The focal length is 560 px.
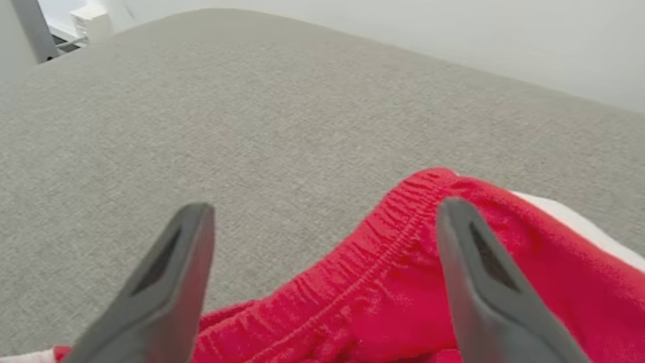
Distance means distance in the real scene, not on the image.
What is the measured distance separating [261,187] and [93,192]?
89 millimetres

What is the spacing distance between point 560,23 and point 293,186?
35.0 centimetres

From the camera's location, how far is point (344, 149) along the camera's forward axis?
1.051 feet

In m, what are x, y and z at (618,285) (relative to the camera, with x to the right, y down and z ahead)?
(0.089, 0.032, 0.169)

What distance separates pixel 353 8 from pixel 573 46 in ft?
0.846

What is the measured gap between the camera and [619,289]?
169 mm

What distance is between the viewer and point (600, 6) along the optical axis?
0.476 meters

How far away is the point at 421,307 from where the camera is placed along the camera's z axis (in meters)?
0.198

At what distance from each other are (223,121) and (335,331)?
18.6cm

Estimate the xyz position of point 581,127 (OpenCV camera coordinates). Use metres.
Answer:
(0.162, -0.034, 0.346)

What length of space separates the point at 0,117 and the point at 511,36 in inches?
17.51

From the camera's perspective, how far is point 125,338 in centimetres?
7.8

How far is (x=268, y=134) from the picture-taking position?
335 millimetres

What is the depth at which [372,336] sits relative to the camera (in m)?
0.198

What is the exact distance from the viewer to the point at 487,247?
93mm

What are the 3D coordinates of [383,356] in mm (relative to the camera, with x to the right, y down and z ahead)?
(22, 62, 202)

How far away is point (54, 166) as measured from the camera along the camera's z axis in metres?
0.323

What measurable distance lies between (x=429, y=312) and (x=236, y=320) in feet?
0.220
